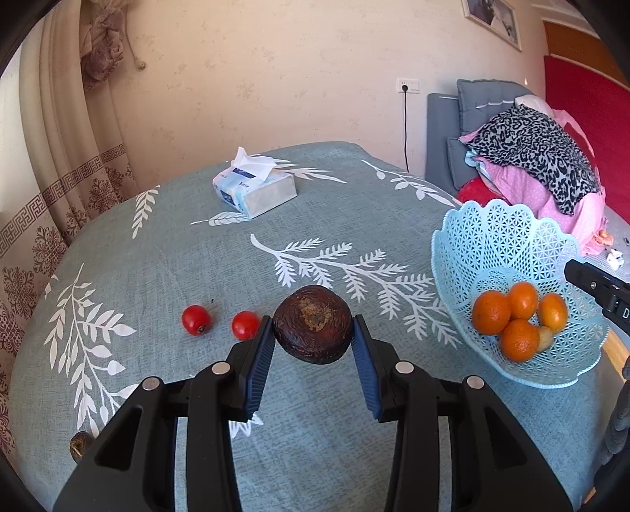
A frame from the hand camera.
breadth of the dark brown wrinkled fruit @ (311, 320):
1.5 inches
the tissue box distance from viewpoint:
13.2 inches
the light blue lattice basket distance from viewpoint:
8.8 inches
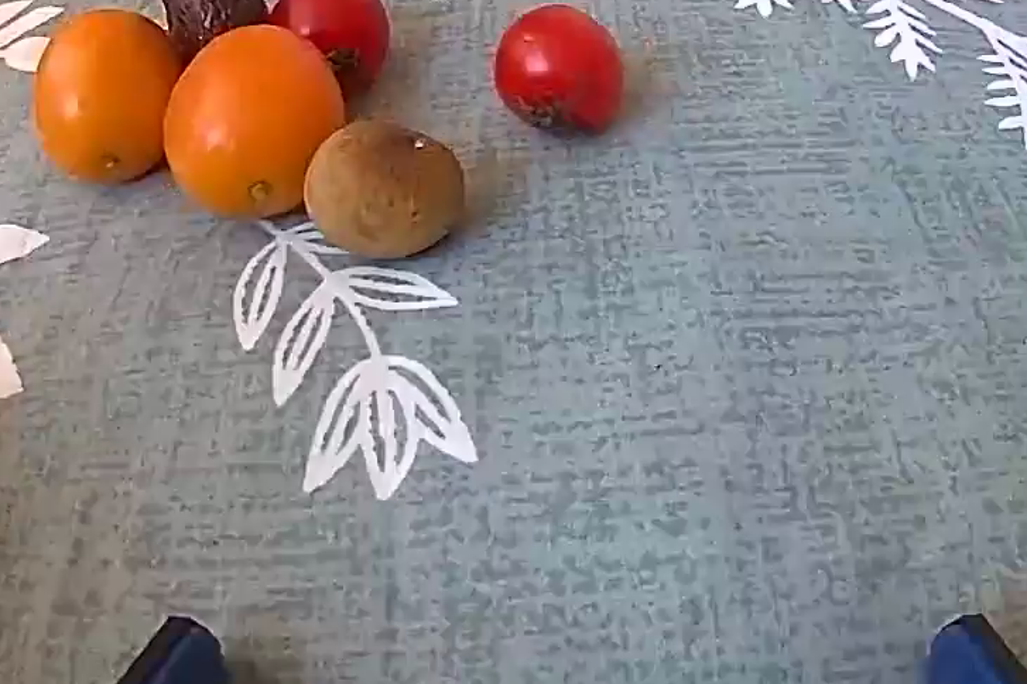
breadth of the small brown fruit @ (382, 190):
1.1 inches
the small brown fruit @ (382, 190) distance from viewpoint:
5.4 inches
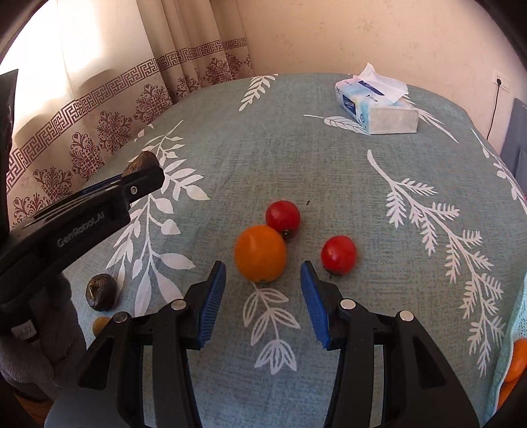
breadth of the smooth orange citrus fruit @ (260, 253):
1.4 inches
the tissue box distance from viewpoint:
8.1 inches
